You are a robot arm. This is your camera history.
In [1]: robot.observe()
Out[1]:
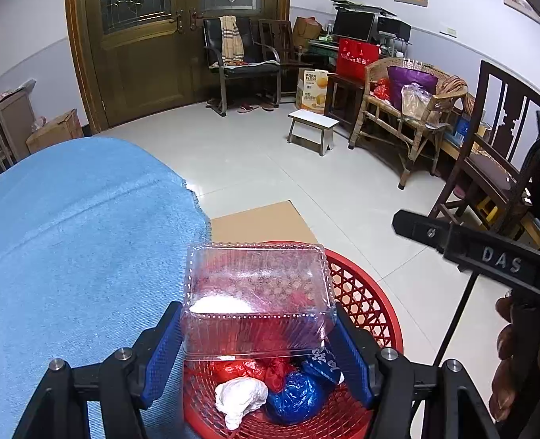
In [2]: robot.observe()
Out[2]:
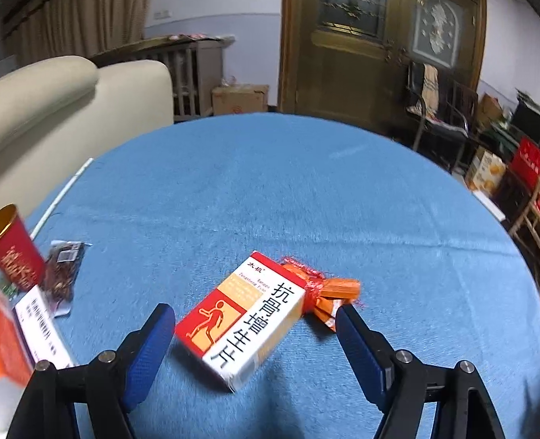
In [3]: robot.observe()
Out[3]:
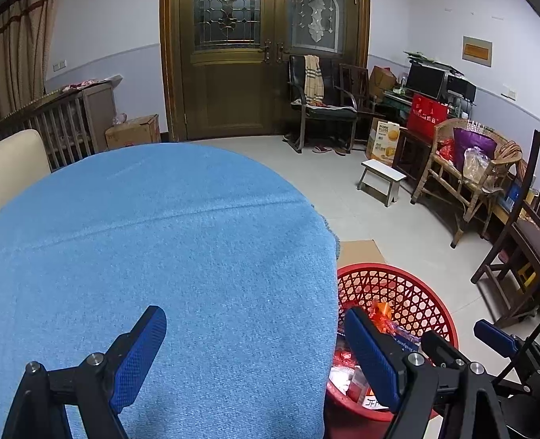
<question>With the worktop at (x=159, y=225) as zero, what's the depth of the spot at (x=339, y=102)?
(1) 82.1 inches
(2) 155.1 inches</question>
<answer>1</answer>
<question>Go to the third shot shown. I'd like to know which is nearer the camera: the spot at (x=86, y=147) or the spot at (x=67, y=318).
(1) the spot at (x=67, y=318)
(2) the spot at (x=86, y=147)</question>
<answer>1</answer>
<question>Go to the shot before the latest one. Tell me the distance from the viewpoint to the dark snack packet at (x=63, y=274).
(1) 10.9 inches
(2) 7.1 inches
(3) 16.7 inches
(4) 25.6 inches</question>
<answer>2</answer>
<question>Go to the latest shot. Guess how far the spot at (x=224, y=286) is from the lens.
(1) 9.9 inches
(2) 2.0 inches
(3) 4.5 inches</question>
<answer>1</answer>
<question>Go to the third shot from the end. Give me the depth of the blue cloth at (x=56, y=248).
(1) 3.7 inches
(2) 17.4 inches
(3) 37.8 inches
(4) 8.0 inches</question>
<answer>4</answer>
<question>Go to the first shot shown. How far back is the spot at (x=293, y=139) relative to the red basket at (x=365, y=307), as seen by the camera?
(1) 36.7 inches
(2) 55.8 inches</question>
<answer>2</answer>
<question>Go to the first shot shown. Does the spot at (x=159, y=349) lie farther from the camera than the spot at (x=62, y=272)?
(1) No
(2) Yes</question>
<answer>1</answer>
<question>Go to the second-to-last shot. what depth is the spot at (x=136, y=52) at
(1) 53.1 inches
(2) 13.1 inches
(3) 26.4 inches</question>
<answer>1</answer>
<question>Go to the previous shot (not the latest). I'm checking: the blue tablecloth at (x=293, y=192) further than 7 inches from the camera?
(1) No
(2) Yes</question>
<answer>2</answer>
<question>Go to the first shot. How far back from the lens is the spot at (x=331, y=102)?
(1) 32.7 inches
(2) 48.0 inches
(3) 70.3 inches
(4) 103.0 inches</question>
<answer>3</answer>
